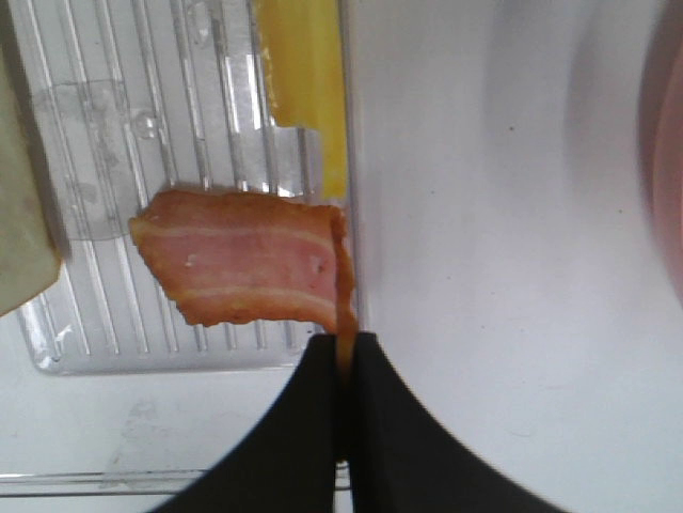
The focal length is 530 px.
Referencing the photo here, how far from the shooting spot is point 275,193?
0.574 ft

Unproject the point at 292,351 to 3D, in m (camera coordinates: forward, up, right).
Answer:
(0.198, -0.044, -0.017)

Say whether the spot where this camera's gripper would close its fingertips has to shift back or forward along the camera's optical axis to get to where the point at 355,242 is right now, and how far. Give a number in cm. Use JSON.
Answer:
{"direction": "forward", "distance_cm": 6.2}

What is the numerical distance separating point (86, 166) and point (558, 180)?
0.15 m

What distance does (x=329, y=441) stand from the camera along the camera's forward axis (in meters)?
0.07

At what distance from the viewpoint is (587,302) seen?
0.19 m

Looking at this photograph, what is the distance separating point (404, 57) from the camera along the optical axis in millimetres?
161

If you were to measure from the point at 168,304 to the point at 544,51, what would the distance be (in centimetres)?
15.1

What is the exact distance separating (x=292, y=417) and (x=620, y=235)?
14.6 cm

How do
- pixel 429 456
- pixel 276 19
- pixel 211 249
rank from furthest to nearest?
pixel 211 249 > pixel 276 19 > pixel 429 456

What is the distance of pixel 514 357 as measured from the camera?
0.20 meters

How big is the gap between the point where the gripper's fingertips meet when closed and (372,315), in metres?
0.07

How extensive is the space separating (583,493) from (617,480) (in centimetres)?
1.5

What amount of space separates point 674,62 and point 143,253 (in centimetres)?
17.4

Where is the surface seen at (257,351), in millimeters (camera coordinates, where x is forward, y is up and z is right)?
(199, -44, -31)

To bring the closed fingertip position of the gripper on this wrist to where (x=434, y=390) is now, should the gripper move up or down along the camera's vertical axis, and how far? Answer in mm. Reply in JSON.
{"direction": "down", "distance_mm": 29}

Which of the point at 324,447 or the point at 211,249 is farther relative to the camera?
the point at 211,249

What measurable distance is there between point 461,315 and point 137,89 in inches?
5.28

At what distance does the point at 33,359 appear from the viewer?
0.658 ft

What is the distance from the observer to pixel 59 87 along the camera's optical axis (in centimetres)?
16.5

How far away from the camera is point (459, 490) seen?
0.06 meters

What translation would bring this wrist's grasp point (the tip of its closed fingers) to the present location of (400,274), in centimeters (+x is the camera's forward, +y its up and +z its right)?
(6.7, 1.7, 2.2)

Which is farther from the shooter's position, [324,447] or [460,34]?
[460,34]

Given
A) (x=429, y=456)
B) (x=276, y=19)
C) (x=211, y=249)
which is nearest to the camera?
(x=429, y=456)

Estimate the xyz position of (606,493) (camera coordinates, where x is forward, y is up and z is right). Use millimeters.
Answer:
(221, -108, 111)

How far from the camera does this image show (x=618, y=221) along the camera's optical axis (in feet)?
0.59

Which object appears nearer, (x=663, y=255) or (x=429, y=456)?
(x=429, y=456)
